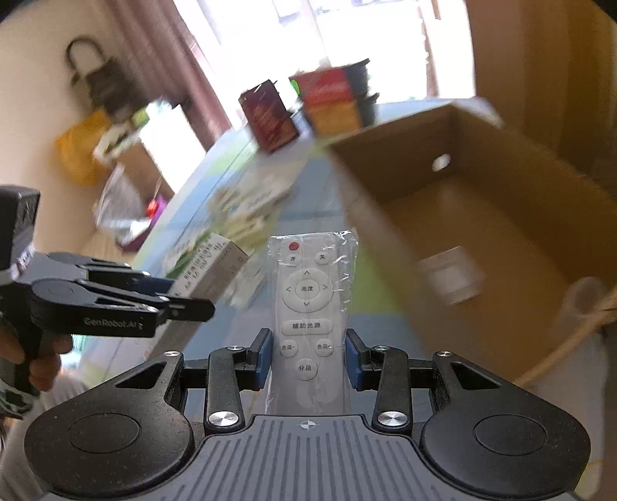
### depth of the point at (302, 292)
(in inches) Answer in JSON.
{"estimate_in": 5.9}

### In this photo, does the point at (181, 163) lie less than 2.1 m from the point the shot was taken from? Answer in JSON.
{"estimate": true}

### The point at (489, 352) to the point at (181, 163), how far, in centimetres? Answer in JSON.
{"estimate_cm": 152.1}

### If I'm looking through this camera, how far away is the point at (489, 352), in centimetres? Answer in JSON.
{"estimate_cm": 23.8}

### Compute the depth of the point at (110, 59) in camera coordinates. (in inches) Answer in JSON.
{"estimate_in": 50.5}

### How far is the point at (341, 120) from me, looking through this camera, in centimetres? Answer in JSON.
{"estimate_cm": 57.1}

